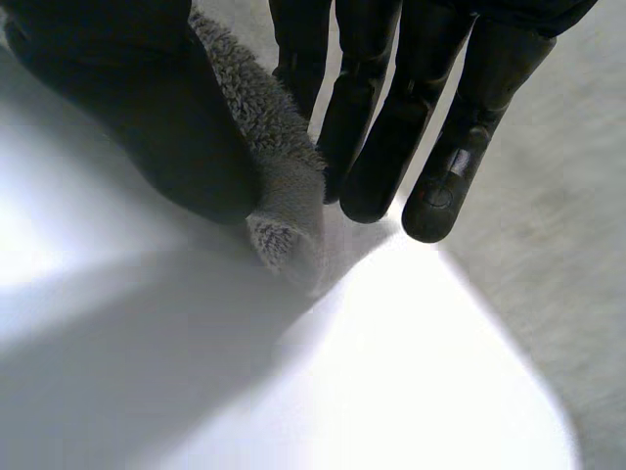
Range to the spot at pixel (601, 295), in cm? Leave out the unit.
48.7

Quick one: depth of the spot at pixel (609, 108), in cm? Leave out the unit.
45.1

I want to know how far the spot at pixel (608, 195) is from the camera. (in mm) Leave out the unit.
465

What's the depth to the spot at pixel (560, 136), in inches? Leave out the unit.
18.9

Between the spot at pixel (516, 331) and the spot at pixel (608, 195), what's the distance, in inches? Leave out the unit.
8.4

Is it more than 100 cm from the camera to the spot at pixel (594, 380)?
no

